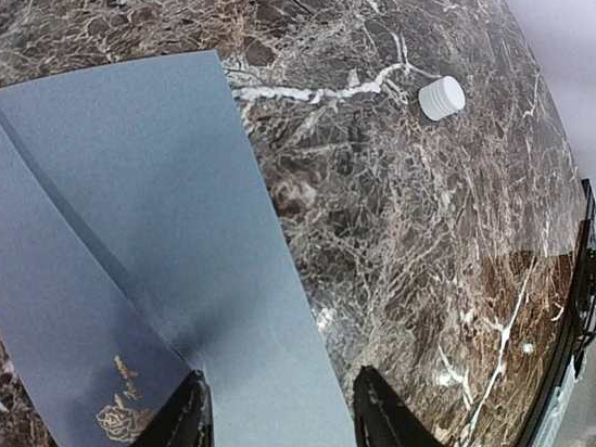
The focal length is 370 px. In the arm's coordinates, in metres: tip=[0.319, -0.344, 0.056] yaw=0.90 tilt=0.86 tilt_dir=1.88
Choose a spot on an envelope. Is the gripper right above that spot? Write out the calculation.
Envelope: pixel (135, 267)
Going straight down, the gripper lands at: (223, 361)
Error right in the image ≈ -0.032 m
Error up in the image ≈ 0.034 m
Image right, in the arm's axes = (cos(yaw), sin(yaw)) = (cos(0.90), sin(0.90)) = (0.622, 0.783)
Image up, in the arm's axes = (-sin(yaw), cos(yaw)) = (-0.783, 0.622)
Move = error right · image right + error up · image up = -0.032 · (0.622, 0.783) + 0.034 · (-0.783, 0.622) = (-0.047, -0.004) m
New position = tip + move = (0.319, -0.344) + (-0.047, -0.004) = (0.272, -0.348) m
Length of the move = √((-0.047)² + (-0.004)²) = 0.047 m
Lined up (within 0.02 m)? 0.047 ≥ 0.02, so no
